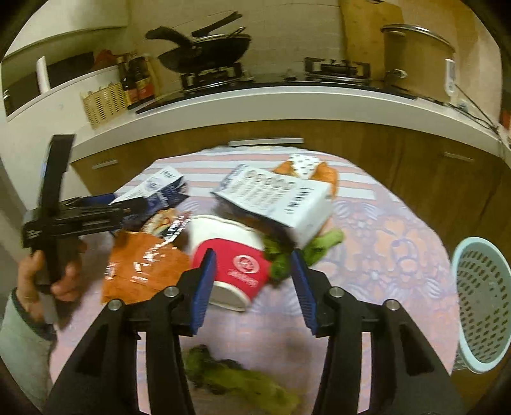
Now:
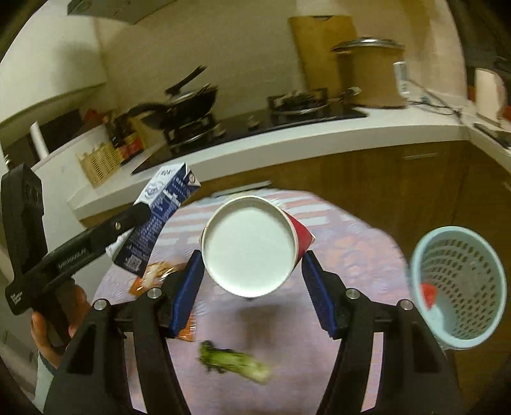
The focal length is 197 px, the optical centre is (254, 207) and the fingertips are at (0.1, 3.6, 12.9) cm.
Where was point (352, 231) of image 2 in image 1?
[402, 216]
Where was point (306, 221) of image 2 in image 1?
[349, 191]
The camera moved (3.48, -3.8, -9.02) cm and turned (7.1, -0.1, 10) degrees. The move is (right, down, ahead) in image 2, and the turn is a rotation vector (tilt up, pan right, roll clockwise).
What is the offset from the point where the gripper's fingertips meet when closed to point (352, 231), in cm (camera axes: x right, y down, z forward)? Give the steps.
Match in image 1: (402, 216)
Lens distortion: too large to triangulate
Depth: about 29.5 cm
Right of the camera: about 16.1 cm
Down from the camera: about 4.0 cm
From the fingertips = (right, down, depth) - fingertips = (16.1, 4.0, 29.5) - (0.1, 3.6, 12.9) = (16.0, 0.4, 16.6) cm
If I closed now, would that point be between the fingertips? no
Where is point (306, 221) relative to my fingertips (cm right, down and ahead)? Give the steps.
Match in image 1: (349, 191)
Lens distortion: too large to triangulate
Depth: about 33.6 cm
Right of the camera: about 9.1 cm
Down from the camera: about 2.4 cm
From the fingertips = (right, down, depth) - fingertips = (9.1, 2.4, 33.6) - (0.1, 3.6, 12.9) = (9.0, -1.2, 20.7) cm
If I closed now, would that point be between the fingertips? no
